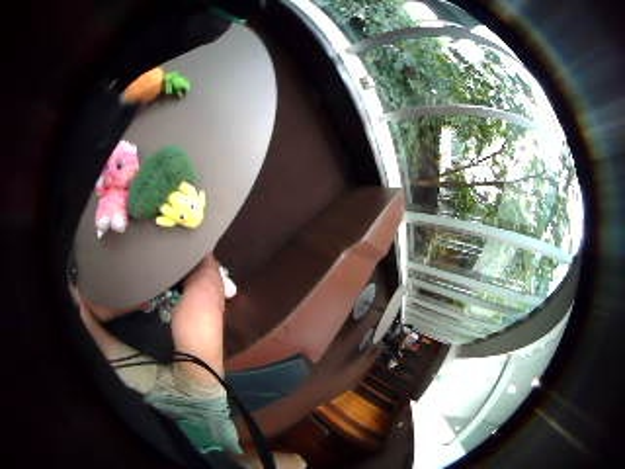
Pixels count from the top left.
| point (321, 225) camera depth | 100cm |
| point (190, 157) distance from lens | 23cm |
| depth order point (416, 116) vs point (286, 331) - farther | point (416, 116) |
| camera range to point (334, 122) | 105cm |
| shallower of point (444, 223) and point (364, 126) | point (364, 126) |
| point (190, 157) ↔ point (444, 223) distance | 195cm |
